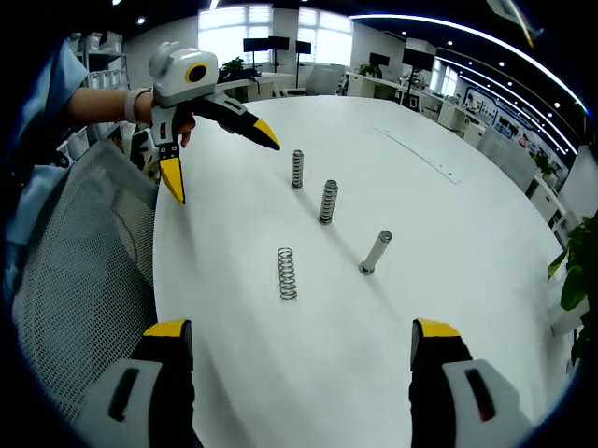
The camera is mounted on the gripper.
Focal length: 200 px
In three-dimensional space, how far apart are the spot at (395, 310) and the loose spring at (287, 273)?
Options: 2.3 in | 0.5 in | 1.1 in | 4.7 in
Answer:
4.7 in
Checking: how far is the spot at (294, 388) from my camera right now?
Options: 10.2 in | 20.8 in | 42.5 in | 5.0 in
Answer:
5.0 in
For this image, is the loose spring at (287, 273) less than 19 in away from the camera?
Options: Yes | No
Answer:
Yes
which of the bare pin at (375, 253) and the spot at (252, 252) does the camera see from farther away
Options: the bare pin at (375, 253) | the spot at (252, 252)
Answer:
the spot at (252, 252)
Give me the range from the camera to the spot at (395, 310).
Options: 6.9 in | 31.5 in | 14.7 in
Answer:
6.9 in
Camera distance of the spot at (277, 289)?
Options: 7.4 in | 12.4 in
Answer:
7.4 in
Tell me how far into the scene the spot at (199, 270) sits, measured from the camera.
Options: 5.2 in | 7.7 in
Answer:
7.7 in
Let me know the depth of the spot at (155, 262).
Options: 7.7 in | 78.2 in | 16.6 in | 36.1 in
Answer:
7.7 in
